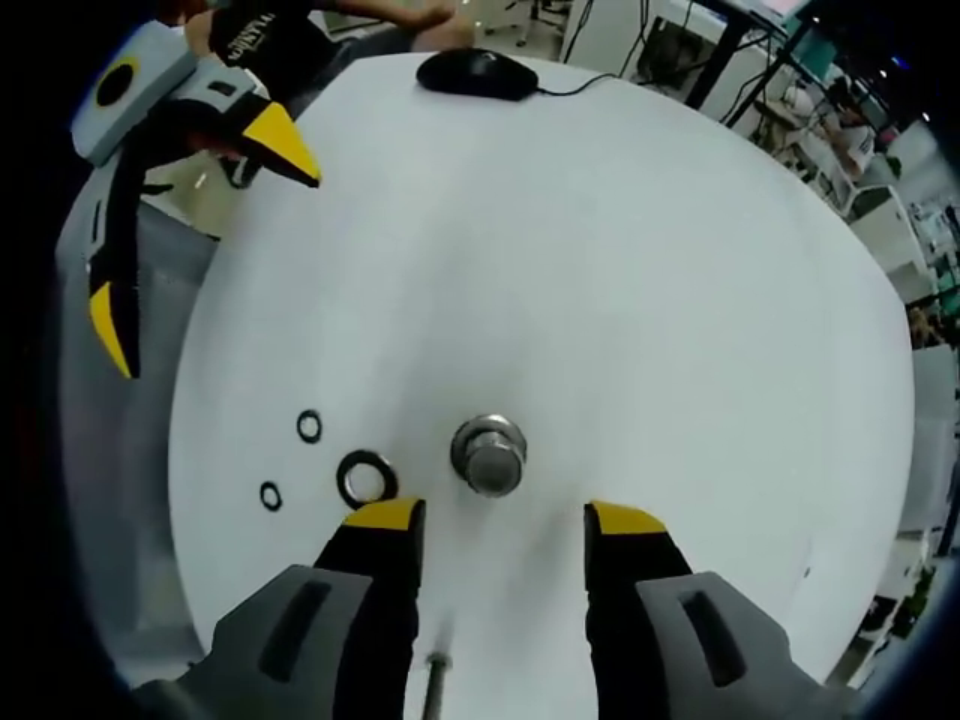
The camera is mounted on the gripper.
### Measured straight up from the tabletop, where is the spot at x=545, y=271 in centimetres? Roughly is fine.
Its height is 0 centimeters.

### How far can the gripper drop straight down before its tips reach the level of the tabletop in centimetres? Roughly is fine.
The drop is 3 centimeters.

